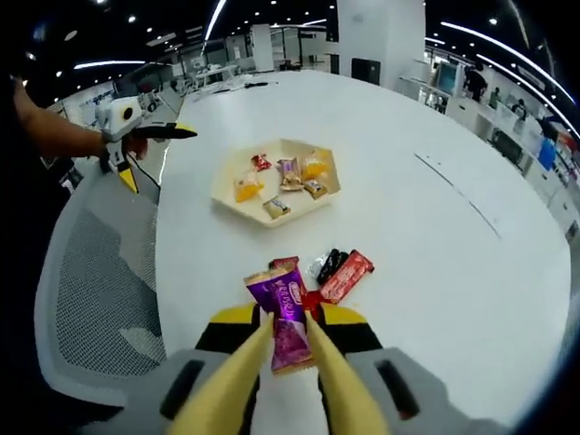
- distance between the surface at (194, 191) and the surface at (353, 73) (centimeters): 286
- the surface at (402, 326) camera range (centimeters): 17
- the surface at (177, 241) depth (from camera) (centimeters): 27
- distance to the surface at (353, 73) minus distance to the surface at (357, 259) (centimeters): 189
- camera-to-surface at (432, 333) distance (centimeters): 15
- the surface at (447, 286) ↔ the surface at (432, 333) distance (centimeters): 7
- the surface at (402, 326) to the surface at (357, 259) dist (centimeters): 10
- larger camera distance the surface at (447, 286) or the surface at (194, 191): surface at (194, 191)
